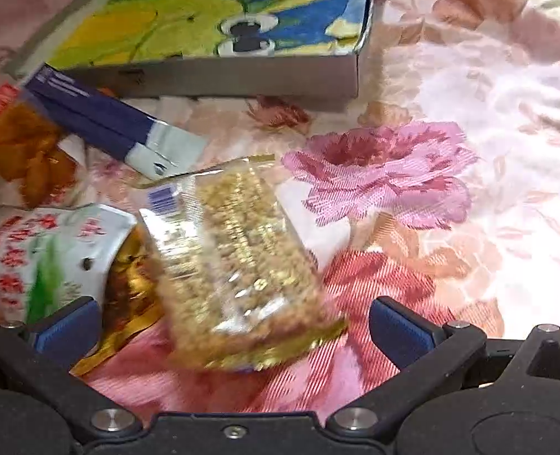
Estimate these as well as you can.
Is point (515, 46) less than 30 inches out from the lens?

yes

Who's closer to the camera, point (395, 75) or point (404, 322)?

point (404, 322)

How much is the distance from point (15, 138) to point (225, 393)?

~8.2 inches

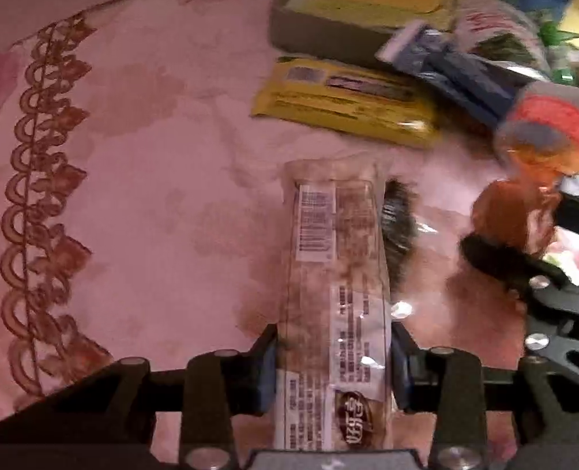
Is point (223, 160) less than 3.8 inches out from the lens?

no

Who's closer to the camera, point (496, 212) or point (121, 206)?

point (496, 212)

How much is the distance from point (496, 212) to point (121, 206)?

~7.0 inches

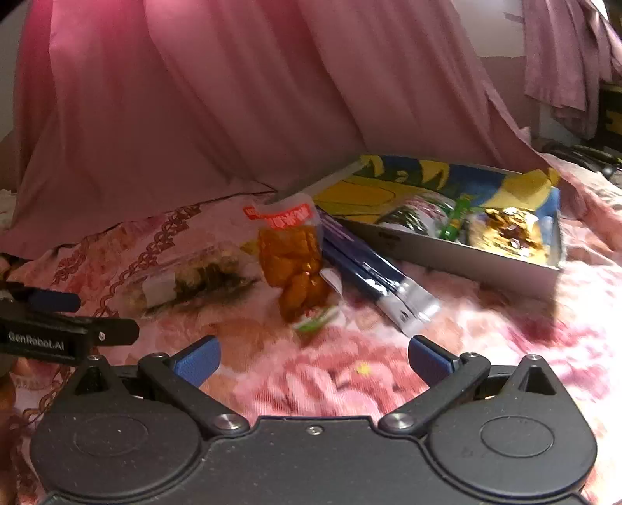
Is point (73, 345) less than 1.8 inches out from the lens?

no

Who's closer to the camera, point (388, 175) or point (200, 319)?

point (200, 319)

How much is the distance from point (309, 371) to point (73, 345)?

~6.0 inches

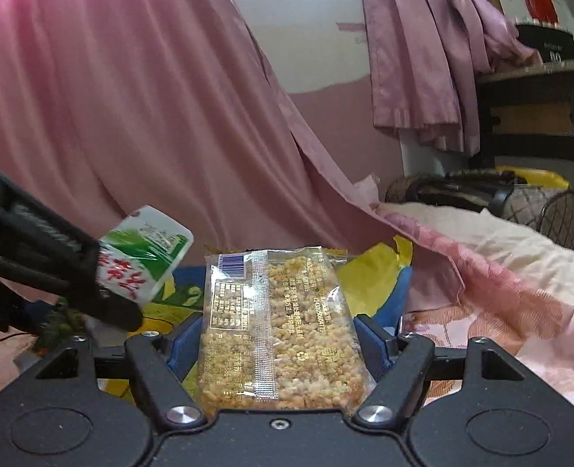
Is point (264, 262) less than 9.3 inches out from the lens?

yes

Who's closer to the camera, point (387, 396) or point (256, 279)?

point (387, 396)

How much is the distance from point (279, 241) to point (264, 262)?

~10.7 inches

